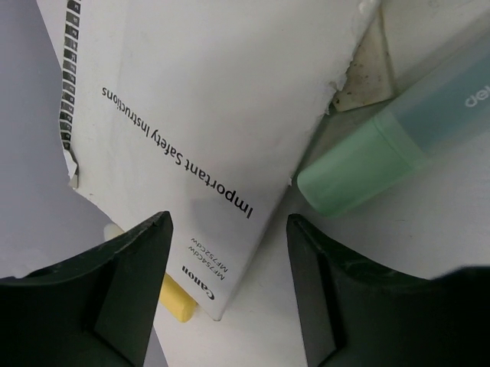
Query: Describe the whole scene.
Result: A white printed Canon leaflet lies on a light surface, with a pale green cylindrical item to its right and something yellow showing at its lower left edge. Two dark, blurry gripper fingers reach in from the bottom of the view.
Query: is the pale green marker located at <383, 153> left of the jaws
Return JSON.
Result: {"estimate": false}
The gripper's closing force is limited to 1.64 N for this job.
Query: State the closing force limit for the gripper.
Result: 1.64 N
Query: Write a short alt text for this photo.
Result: Two dark gripper fingers hover over a white Canon leaflet and a pale green cylindrical item on a light surface.
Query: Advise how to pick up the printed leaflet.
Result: Pinch it gently by a free edge and lift slowly so the paper doesn't crease or tear.
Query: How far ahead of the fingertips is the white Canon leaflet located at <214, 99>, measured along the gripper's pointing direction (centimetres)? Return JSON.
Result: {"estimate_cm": 5.3}
